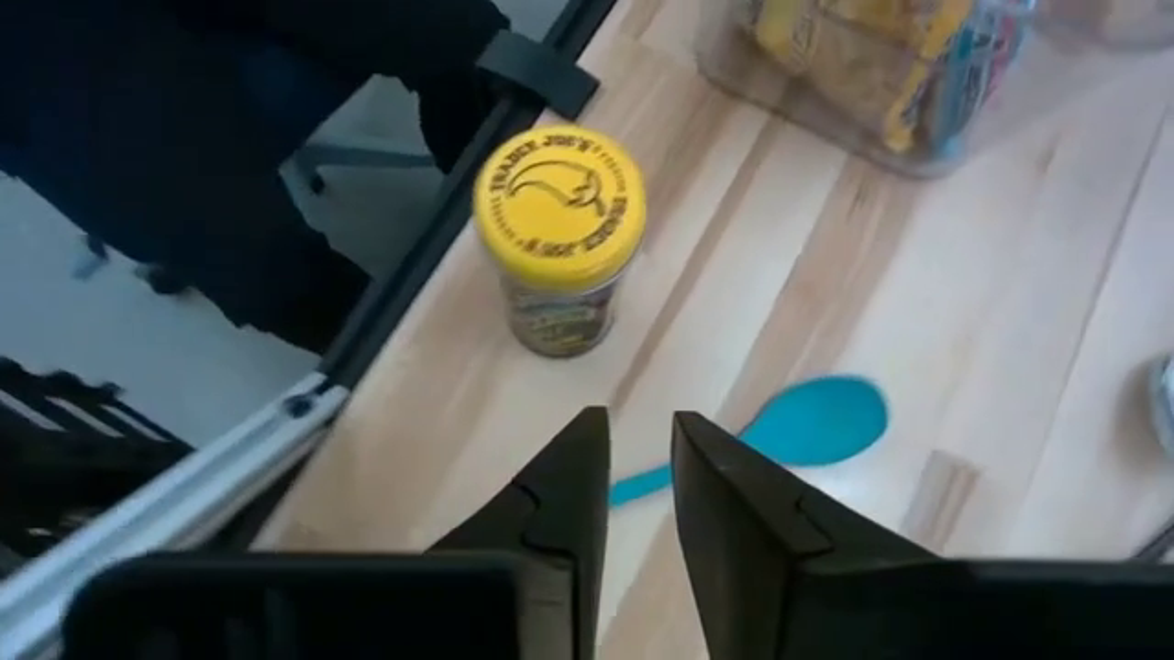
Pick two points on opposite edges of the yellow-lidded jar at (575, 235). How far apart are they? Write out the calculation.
Physical size: about 4.4 cm
Edge pixels: (495, 262), (645, 213)
Size in the image = sqrt((645 - 495)^2 + (262 - 213)^2) = 158 px
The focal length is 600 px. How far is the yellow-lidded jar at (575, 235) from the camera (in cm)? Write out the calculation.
Distance from the camera = focal length * physical size / size in the image = 600 * 4.4 / 158 = 16.7 cm
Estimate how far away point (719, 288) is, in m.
0.275
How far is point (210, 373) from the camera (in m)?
0.860
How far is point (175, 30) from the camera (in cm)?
52.3
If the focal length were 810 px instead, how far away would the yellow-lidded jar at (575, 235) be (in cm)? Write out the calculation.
Distance from the camera = focal length * physical size / size in the image = 810 * 4.4 / 158 = 22.6 cm
